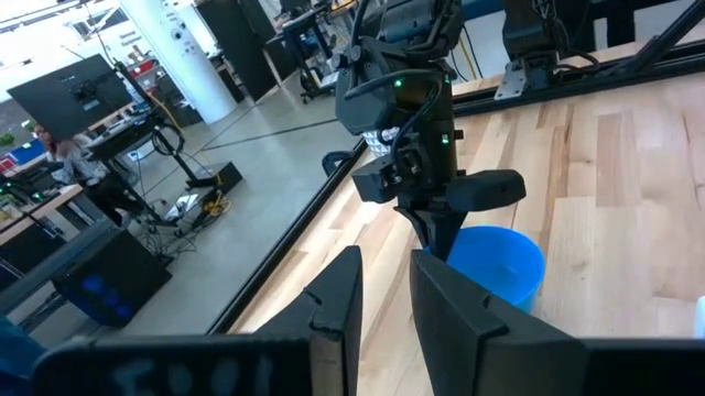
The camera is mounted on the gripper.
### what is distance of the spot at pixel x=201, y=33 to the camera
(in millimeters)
5191 millimeters.

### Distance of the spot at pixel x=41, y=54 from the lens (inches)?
167.0 inches.

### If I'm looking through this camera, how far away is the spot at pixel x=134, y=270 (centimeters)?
248.8 centimeters.

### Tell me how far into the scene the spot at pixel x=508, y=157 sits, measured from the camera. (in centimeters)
56.6 centimeters.

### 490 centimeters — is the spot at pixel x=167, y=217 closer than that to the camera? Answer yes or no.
Yes.

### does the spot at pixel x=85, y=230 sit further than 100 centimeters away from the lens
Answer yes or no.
Yes.

